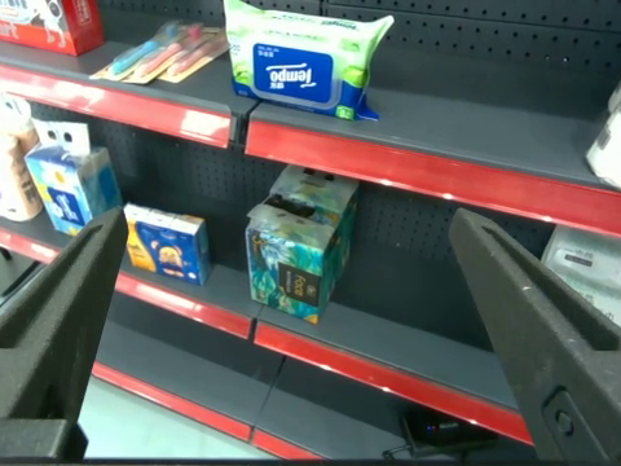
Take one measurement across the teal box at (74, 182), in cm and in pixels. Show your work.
Physical span ≈ 14.5 cm
Edge pixels: (41, 196), (111, 167)
Apparent span = √((111 - 41)² + (196 - 167)²) = 76 px
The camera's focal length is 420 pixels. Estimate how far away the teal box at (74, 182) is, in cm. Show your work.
Depth = focal length × physical span / apparent span = 420 × 14.5 / 76 = 80.1 cm
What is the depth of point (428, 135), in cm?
44.0
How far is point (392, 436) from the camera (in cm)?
90.4
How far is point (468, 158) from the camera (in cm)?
40.7
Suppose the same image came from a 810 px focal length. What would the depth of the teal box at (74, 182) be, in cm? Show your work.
Depth = focal length × physical span / apparent span = 810 × 14.5 / 76 = 154.5 cm
